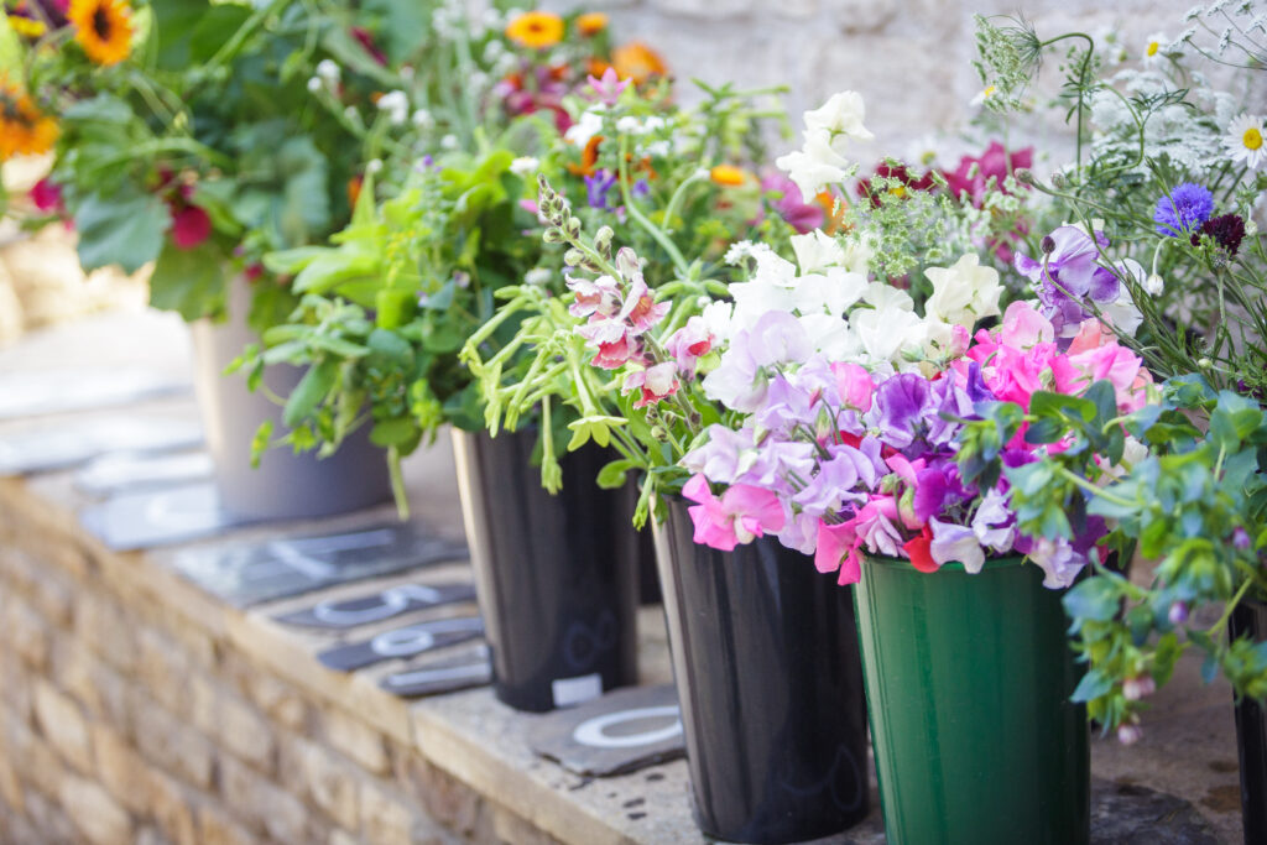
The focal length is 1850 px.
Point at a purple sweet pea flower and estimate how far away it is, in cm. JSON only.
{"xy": [1069, 277], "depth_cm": 95.0}
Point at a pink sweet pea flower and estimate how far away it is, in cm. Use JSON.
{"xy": [731, 514], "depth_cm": 92.4}
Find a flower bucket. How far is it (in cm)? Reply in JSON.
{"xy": [549, 572], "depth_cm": 123.6}
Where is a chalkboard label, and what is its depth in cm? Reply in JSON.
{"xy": [313, 562], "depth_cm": 162.0}
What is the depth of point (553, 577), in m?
1.237
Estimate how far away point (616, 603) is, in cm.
126.5
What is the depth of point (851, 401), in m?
0.918
